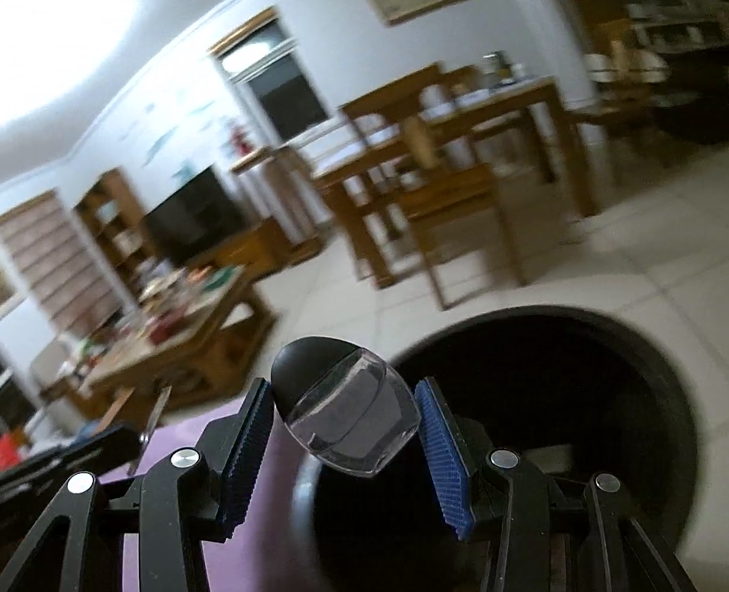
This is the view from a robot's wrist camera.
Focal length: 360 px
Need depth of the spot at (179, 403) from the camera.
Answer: 203 cm
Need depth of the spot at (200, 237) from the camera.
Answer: 356 cm
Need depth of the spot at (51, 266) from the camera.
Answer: 304 cm
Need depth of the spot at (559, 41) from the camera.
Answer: 229 cm
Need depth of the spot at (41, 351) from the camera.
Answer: 258 cm
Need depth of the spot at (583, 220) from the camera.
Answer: 177 cm
